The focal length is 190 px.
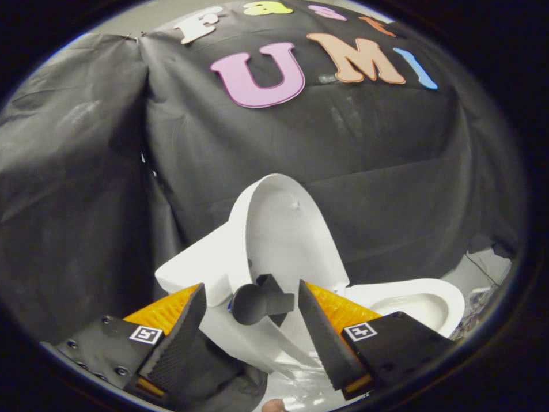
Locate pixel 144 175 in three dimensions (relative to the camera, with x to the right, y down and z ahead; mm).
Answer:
(-443, -128, 531)

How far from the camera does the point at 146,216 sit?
0.499 m

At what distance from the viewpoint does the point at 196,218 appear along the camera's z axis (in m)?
0.639

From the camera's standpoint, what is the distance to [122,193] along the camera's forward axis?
0.400 m

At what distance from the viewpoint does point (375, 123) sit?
531 millimetres

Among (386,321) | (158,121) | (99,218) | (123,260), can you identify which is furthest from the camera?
(158,121)

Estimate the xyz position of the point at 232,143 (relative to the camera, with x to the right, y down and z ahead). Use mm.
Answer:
(-132, -236, 574)

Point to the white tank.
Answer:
(196,267)

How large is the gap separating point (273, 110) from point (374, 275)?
82.0 cm

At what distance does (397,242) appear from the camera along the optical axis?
0.635m

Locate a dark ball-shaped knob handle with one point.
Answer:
(257, 302)

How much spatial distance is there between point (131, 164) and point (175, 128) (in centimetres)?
22.0

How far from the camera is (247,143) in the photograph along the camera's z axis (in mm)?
574

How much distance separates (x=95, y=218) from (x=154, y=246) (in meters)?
0.236

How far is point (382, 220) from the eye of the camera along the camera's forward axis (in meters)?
0.621

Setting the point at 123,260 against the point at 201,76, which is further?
the point at 201,76

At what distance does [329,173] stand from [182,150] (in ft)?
1.669

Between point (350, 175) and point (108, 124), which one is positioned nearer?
point (108, 124)

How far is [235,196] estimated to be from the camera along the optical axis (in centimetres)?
61.9
